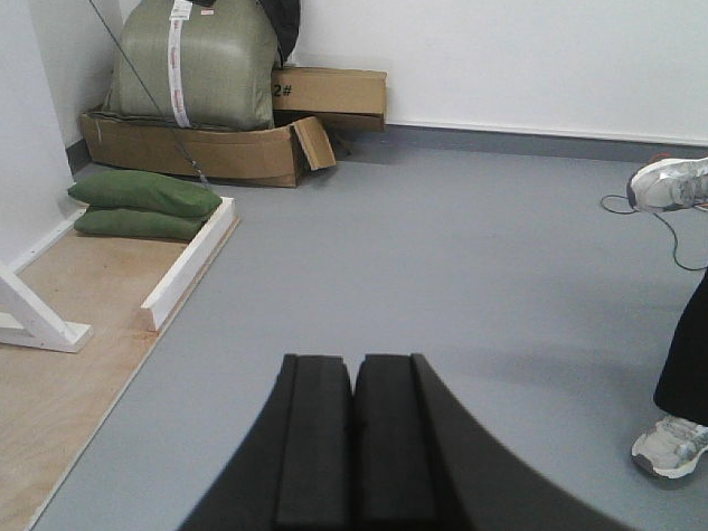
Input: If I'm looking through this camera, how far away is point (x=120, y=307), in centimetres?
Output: Its depth is about 157.5 centimetres.
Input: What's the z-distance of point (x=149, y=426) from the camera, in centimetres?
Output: Close to 124.8 centimetres.
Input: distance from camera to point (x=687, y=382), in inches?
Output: 46.0 inches from the camera.
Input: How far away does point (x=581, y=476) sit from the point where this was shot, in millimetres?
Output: Roughly 1170 millimetres from the viewpoint.
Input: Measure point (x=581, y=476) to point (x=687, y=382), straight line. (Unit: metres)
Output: Estimated: 0.294 metres.
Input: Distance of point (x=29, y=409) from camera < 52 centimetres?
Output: no
